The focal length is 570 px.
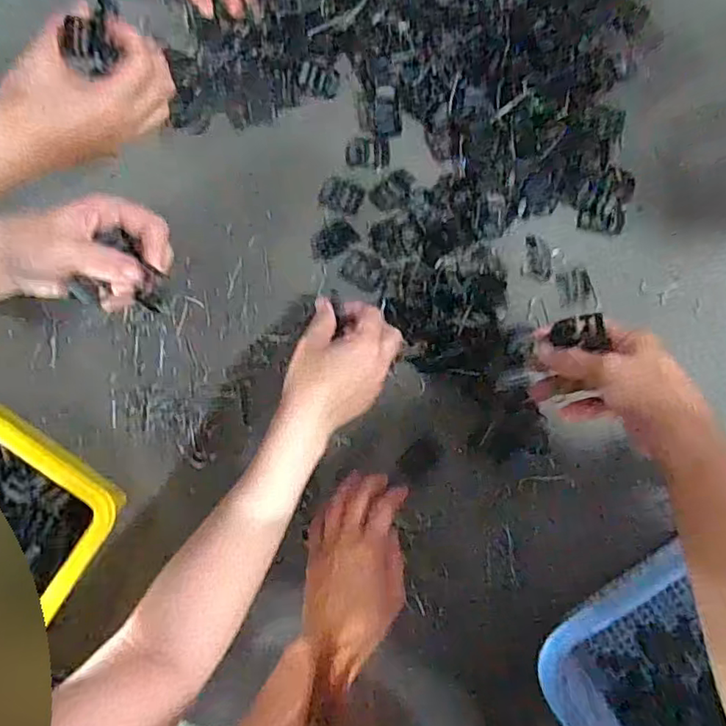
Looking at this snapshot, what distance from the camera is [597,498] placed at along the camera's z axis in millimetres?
491

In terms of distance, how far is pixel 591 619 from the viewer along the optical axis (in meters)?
0.403

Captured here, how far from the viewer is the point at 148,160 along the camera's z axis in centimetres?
52.7

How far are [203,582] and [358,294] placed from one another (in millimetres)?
270

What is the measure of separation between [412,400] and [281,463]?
14.5 cm

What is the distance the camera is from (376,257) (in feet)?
1.726

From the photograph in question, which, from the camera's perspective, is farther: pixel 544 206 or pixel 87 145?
pixel 544 206

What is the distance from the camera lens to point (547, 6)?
51.5 centimetres

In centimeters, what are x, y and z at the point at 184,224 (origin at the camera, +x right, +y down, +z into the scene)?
(-16.6, -12.9, 53.4)

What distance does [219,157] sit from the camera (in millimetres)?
537

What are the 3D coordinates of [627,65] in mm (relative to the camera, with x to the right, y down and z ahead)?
(239, -269, 518)

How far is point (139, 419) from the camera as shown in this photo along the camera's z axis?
52.9 centimetres

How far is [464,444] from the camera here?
1.706 feet

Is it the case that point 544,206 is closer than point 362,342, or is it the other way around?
point 362,342

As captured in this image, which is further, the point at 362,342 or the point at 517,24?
the point at 517,24

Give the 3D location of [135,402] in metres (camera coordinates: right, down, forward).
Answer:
(-0.211, 0.036, 0.532)

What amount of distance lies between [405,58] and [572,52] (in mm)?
150

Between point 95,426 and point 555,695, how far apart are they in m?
0.444

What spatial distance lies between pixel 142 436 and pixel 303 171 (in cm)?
28.8

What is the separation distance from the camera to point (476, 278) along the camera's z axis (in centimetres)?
51.7

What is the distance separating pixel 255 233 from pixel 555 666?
433 millimetres
